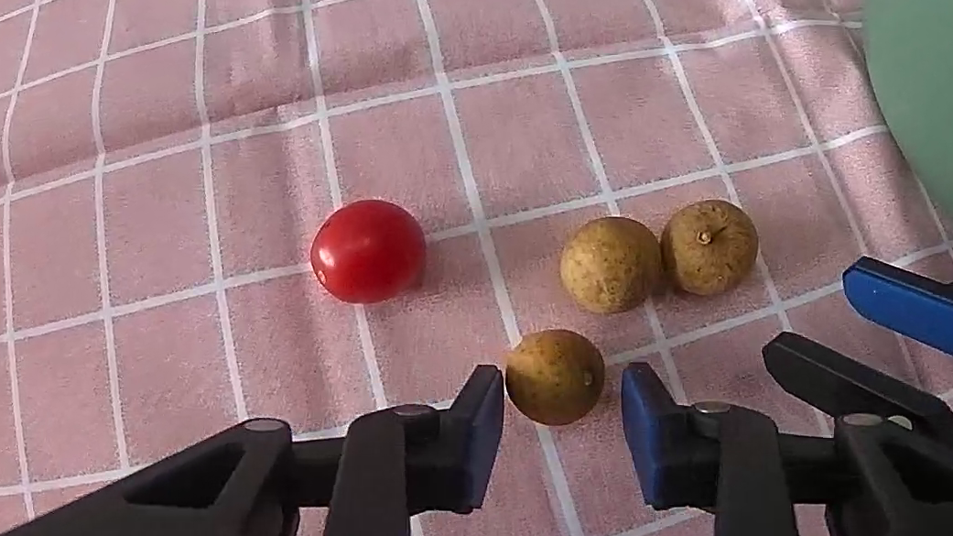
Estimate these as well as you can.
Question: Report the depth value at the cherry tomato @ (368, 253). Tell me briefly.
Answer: From the lens, the cherry tomato @ (368, 253) is about 16.1 centimeters away.

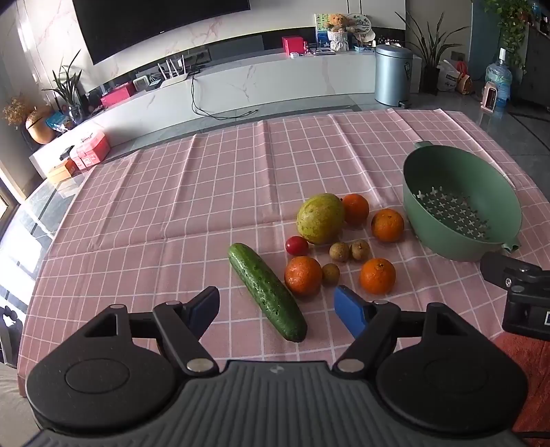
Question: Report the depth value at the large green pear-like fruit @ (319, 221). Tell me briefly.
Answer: From the lens, the large green pear-like fruit @ (319, 221) is about 30.3 centimeters away.

